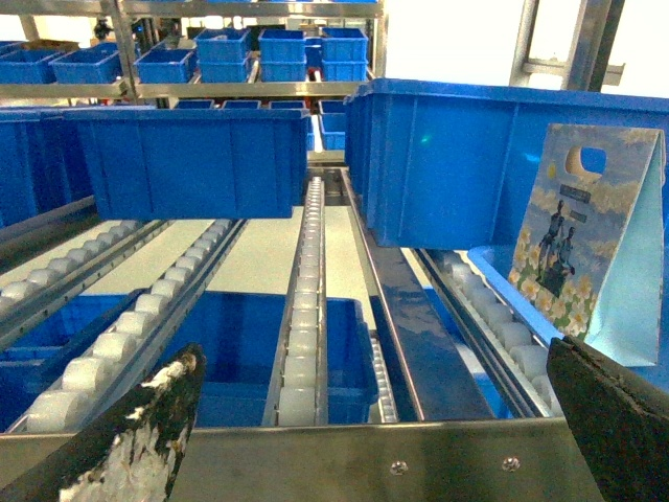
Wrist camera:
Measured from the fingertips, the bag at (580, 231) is 25 cm away.
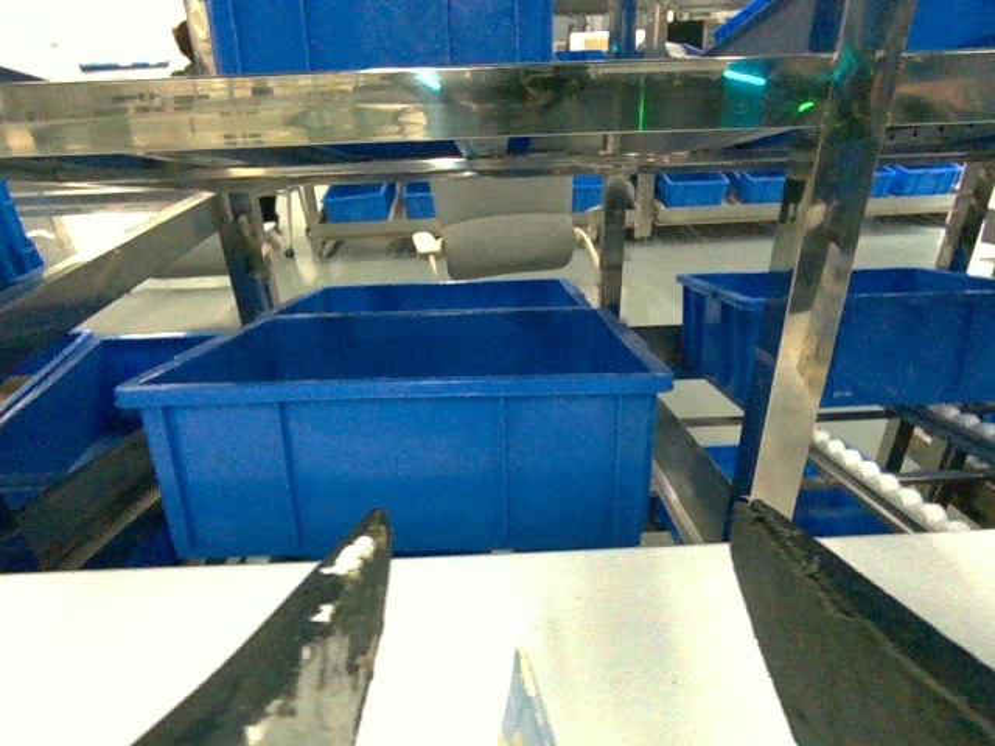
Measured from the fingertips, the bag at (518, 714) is 18 cm away.
